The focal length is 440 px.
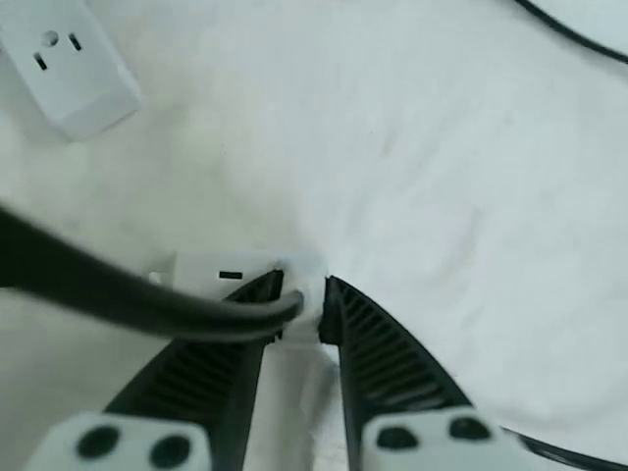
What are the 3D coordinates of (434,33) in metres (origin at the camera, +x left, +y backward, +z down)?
(-0.042, -0.151, -0.066)

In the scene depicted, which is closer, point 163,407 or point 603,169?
point 163,407

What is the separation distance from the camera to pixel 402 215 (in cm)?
14.4

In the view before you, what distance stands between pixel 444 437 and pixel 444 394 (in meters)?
0.012

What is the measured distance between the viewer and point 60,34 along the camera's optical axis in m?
0.126

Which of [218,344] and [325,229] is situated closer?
[218,344]

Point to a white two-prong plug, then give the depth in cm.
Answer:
[218, 268], 13.7 cm

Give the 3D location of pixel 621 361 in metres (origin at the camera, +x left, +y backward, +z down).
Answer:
(-0.101, -0.144, 0.043)

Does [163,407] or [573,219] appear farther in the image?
[573,219]

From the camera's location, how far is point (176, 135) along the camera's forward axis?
0.462ft

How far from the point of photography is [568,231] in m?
0.147

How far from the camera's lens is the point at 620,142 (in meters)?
0.152

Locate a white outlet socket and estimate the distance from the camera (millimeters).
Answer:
(69, 64), 126 millimeters

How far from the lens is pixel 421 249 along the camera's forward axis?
14.3cm

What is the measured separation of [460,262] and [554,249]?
3.2 cm

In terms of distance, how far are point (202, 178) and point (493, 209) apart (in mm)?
94

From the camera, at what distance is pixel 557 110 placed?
0.497ft

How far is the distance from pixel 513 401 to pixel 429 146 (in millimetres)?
85

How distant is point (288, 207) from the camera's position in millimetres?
141
